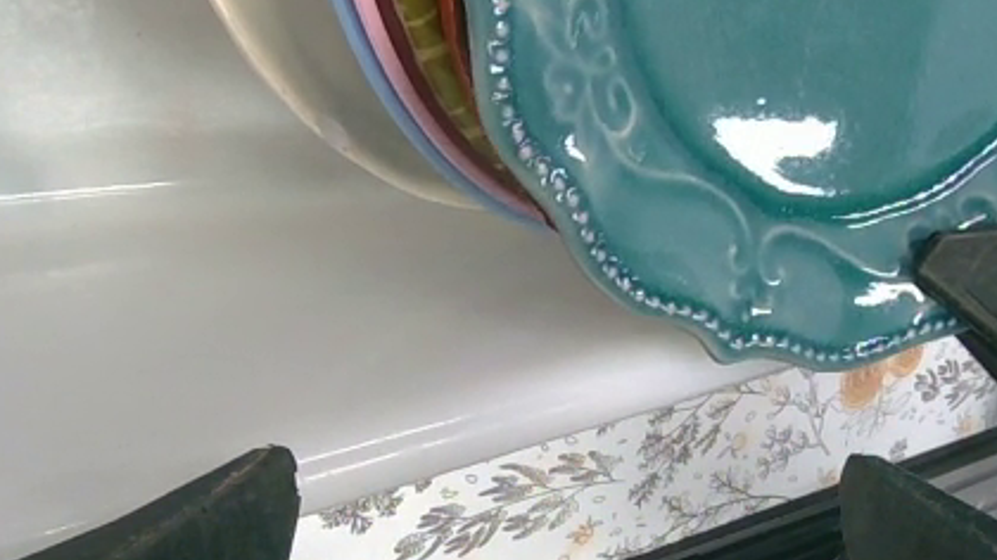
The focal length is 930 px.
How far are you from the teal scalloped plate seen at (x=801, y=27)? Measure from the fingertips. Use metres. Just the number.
0.125

